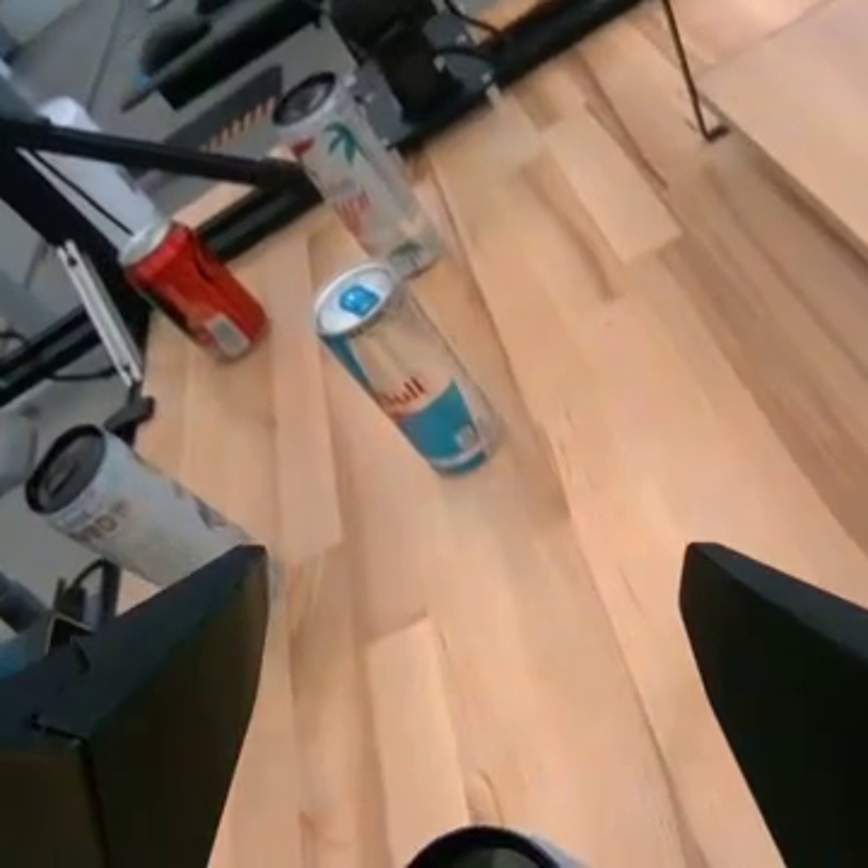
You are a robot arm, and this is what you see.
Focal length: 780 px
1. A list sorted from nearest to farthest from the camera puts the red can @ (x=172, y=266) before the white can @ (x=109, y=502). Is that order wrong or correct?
wrong
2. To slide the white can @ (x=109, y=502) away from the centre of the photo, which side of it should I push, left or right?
right
